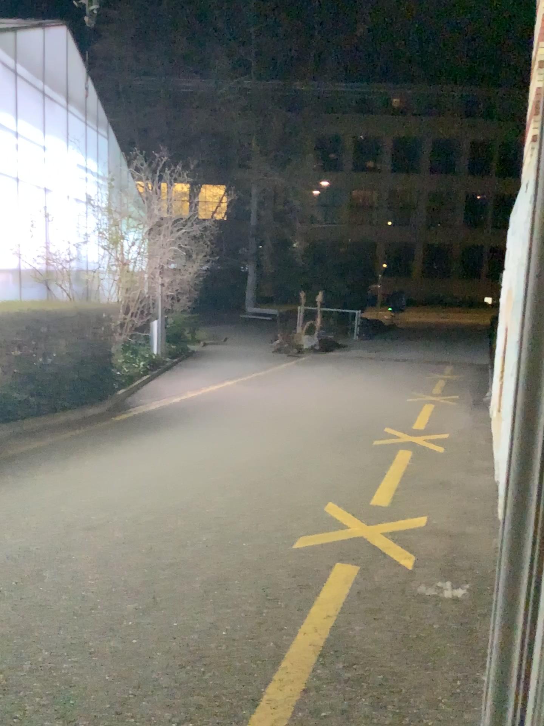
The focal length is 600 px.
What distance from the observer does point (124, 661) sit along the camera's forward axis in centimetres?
279

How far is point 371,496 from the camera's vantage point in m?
4.99

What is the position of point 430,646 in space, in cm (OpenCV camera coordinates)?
(78, 142, 293)

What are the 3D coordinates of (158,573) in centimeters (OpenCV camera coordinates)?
(-68, 132, 365)

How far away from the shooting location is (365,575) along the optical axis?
366cm

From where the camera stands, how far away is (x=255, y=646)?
293cm

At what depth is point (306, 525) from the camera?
444 cm

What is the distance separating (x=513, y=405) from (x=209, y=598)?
2.87 metres

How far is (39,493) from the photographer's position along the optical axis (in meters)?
4.95

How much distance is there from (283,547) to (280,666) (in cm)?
130

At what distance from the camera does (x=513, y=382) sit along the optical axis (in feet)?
2.95

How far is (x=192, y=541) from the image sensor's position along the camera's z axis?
412cm

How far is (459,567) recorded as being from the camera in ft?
12.4

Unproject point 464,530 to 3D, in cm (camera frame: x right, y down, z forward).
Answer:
(140, 127, 435)

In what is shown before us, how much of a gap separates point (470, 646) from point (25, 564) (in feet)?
8.58
